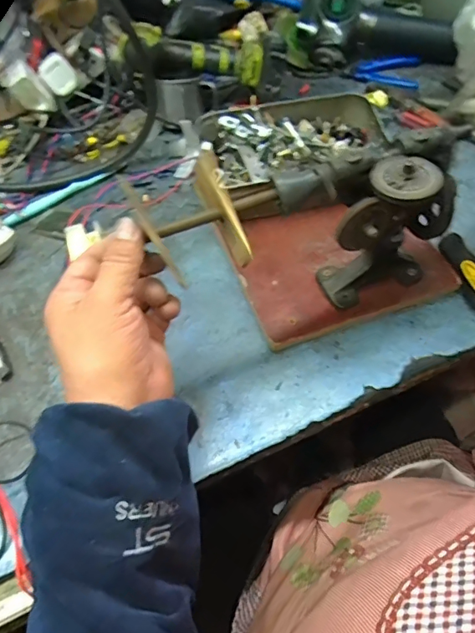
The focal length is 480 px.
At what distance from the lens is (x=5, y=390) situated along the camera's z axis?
1.478 ft

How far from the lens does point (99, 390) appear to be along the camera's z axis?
281 millimetres

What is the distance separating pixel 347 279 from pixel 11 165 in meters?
0.47

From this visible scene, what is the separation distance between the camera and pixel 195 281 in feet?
1.69

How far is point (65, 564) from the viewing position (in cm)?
25.0

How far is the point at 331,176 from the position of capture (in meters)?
0.35

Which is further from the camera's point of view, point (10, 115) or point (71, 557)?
point (10, 115)

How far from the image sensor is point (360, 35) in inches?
28.20

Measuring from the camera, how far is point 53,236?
56.7 centimetres

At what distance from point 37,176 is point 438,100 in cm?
54.5

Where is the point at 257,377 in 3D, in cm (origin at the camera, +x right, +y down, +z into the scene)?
(1.8, 5.7, 44.1)

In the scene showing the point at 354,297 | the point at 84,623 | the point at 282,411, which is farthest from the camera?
the point at 354,297

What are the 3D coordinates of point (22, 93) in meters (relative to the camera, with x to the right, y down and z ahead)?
(-0.274, -0.284, 0.612)

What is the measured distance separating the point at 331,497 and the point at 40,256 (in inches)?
16.64

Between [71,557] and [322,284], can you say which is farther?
[322,284]

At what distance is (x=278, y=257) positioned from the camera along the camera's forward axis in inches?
20.01

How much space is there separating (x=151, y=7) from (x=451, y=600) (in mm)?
762

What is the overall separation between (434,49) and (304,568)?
72.2 cm

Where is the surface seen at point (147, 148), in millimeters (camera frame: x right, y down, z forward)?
(-119, -221, 634)

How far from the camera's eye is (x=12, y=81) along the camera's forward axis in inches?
24.23

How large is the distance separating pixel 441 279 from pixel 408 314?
5.3 cm

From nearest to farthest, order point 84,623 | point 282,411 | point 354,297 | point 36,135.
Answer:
1. point 84,623
2. point 282,411
3. point 354,297
4. point 36,135

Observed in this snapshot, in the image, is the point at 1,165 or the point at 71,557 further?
the point at 1,165
